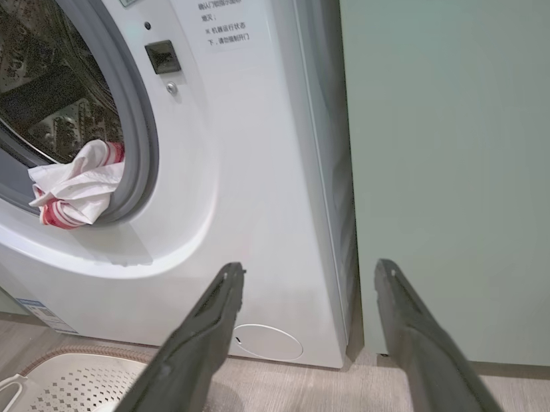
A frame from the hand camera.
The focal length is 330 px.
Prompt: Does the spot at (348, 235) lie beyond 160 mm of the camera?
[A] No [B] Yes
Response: B

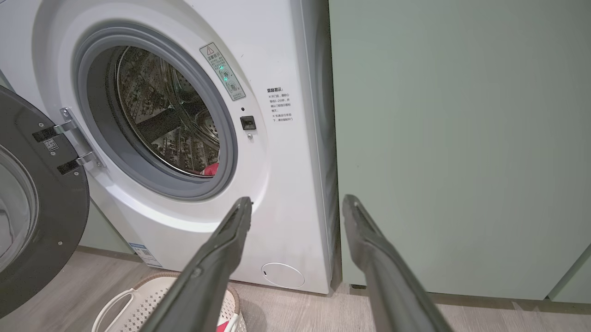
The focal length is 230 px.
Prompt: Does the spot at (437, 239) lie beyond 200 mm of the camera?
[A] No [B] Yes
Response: B

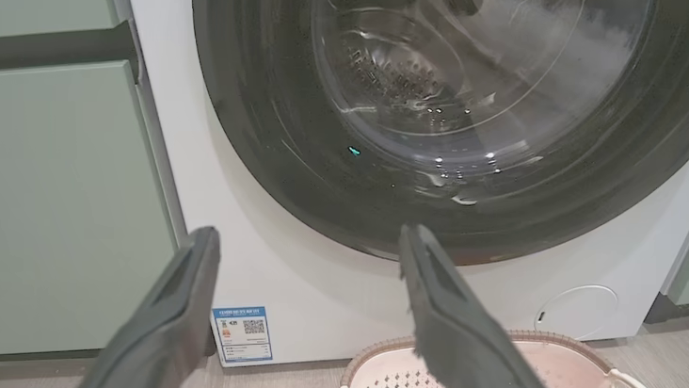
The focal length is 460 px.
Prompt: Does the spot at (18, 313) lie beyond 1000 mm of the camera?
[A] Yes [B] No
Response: B

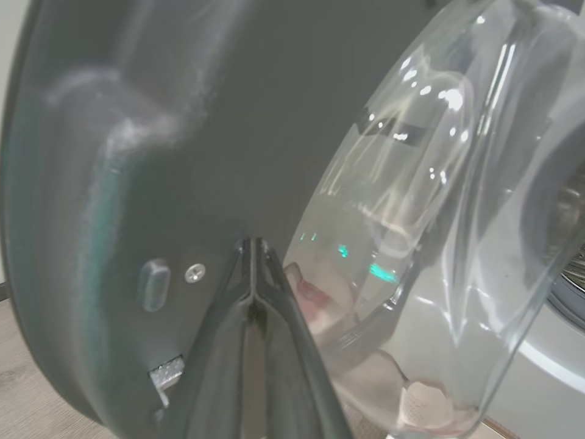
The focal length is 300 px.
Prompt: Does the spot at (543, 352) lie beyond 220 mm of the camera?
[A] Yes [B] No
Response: A

